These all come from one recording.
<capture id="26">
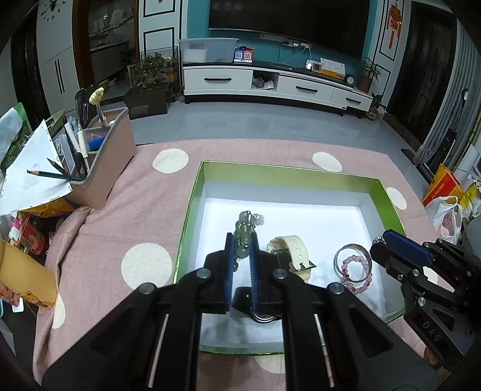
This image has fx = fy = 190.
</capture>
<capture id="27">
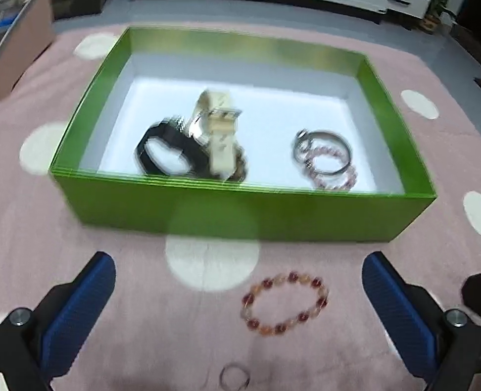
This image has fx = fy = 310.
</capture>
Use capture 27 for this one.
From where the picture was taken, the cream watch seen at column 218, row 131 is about 23.1 cm away.
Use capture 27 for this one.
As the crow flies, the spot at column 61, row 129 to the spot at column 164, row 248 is 18.0 cm.
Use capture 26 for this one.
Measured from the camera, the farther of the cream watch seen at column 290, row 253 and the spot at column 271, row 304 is the cream watch seen at column 290, row 253.
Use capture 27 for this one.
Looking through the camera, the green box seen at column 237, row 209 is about 19.9 cm away.
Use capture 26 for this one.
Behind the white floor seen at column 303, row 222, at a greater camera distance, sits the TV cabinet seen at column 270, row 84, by 126.5 cm.
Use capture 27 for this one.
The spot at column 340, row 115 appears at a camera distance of 34.6 cm.
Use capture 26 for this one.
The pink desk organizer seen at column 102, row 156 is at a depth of 23.2 cm.
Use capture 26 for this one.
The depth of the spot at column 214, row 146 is 36.6 cm.
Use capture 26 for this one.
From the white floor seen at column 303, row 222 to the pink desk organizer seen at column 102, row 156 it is 33.3 cm.
